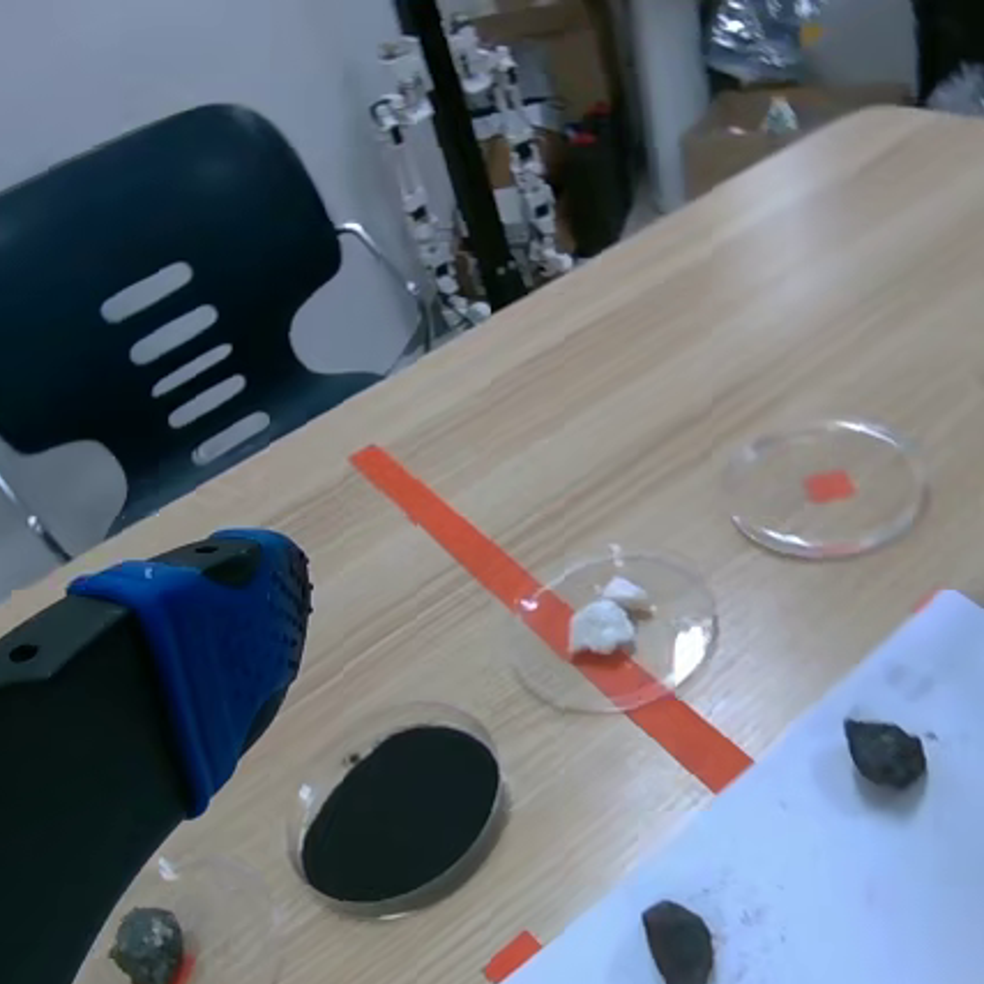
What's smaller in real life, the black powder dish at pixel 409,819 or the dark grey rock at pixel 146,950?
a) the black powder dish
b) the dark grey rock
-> b
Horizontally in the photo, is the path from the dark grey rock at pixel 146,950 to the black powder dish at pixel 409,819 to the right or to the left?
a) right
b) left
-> a
